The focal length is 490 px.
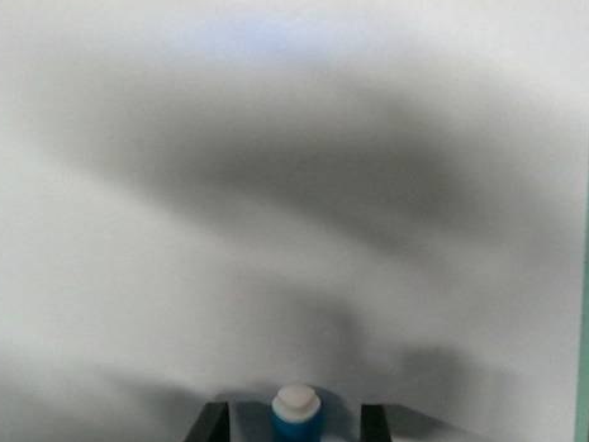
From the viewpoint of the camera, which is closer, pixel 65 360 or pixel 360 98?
pixel 360 98

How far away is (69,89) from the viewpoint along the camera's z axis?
0.477 ft

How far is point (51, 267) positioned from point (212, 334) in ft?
0.181

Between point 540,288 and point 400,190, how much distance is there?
0.171 feet

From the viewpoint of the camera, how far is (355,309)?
0.493 ft

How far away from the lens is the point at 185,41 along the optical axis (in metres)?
0.138

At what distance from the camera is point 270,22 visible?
0.134 metres

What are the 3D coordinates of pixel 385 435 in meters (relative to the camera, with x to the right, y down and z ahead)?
(0.025, 0.060, 0.131)

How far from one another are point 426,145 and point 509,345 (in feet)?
0.224

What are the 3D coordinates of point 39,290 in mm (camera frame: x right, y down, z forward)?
(-82, 23, 163)

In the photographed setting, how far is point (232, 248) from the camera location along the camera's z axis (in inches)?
5.93

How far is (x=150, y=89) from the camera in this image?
0.467ft

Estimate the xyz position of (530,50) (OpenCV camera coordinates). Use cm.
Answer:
(6.2, -4.5, 12.7)

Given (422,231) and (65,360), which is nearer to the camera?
(422,231)

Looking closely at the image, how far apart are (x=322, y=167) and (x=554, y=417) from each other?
0.111 meters

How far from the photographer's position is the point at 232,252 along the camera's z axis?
151 millimetres

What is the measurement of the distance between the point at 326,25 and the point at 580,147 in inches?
3.03

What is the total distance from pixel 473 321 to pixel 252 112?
9.1 cm

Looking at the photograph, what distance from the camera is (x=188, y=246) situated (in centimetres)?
15.2

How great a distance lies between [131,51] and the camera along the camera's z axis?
0.141 meters

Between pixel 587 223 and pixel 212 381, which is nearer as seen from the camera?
pixel 587 223
